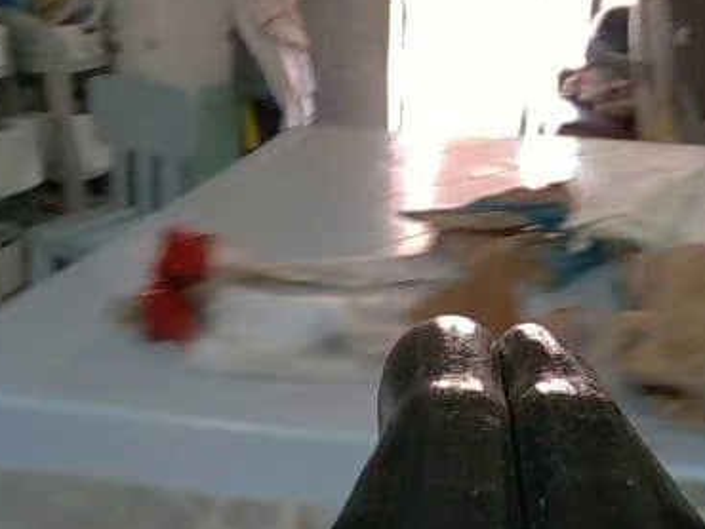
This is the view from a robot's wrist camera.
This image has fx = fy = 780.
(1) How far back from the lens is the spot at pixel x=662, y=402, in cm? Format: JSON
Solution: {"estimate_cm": 34.8}
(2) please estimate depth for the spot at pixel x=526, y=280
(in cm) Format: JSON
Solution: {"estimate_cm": 50.8}
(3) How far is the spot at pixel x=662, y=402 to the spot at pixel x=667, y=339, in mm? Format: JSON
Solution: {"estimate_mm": 32}
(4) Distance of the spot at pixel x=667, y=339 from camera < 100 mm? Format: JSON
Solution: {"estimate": false}
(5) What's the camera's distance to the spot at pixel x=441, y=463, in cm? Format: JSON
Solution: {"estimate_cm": 6.3}
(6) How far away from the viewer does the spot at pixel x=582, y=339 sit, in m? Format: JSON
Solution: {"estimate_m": 0.385}
